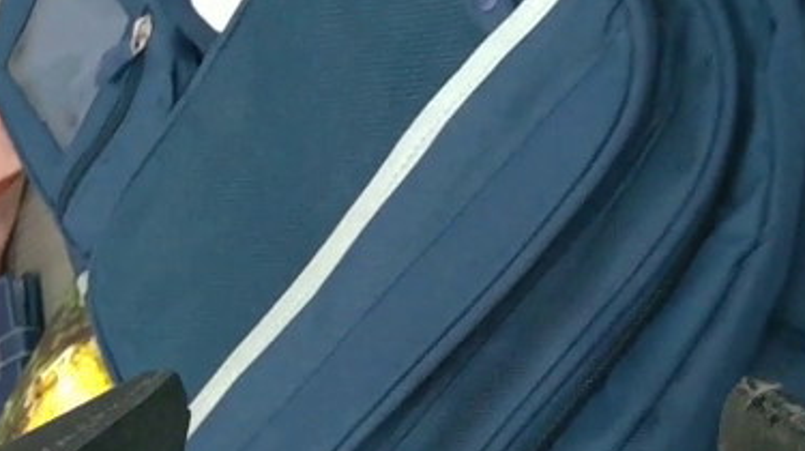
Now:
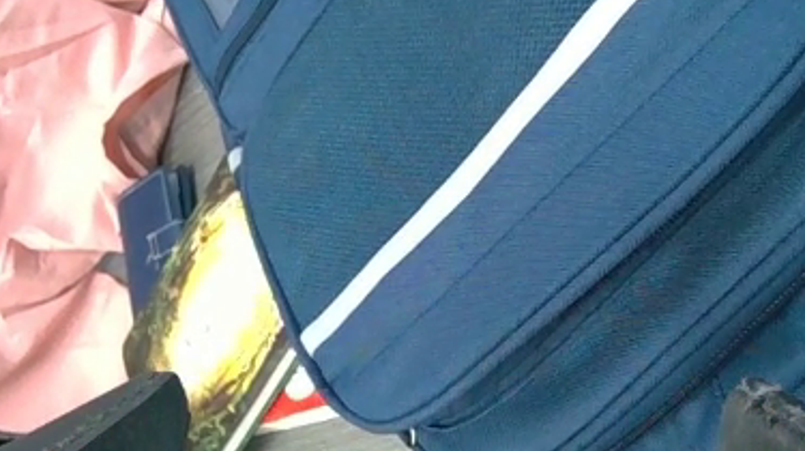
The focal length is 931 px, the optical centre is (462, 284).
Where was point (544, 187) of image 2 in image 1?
[382, 278]
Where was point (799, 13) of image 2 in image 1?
[595, 120]
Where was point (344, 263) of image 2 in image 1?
[195, 358]
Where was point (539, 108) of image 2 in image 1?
[375, 206]
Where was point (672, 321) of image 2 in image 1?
[504, 396]
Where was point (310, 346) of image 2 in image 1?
out of view
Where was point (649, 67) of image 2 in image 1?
[471, 167]
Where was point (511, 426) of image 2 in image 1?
out of view
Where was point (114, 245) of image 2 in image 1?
out of view
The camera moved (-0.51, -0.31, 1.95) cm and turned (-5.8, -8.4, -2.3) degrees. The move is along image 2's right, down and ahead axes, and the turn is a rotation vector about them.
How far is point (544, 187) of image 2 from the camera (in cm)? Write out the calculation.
Match in image 1: (382, 278)
Lens distortion: small
Without the rotation = (382, 278) rotated by (5.8, 8.4, 2.3) degrees = (521, 183)
Disparity in x = 521 − 544 = -23 px
Pixels from centre = 521 − 462 = 59 px
Depth = (focal length × move right − pixels from centre × move ahead) / disparity = (931 × (-0.51) − 59 × 1.95) / (-23) = (-474.81 − 115.05) / (-23) = -589.86 / (-23) = 25.6 cm
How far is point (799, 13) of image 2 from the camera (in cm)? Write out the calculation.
Match in image 1: (595, 120)
Lens distortion: small
Without the rotation = (595, 120) rotated by (5.8, 8.4, 2.3) degrees = (752, 22)
Disparity in x = 752 − 799 = -47 px
Pixels from centre = 752 − 462 = 290 px
Depth = (focal length × move right − pixels from centre × move ahead) / disparity = (931 × (-0.51) − 290 × 1.95) / (-47) = (-474.81 − 565.5) / (-47) = -1040.31 / (-47) = 22.1 cm
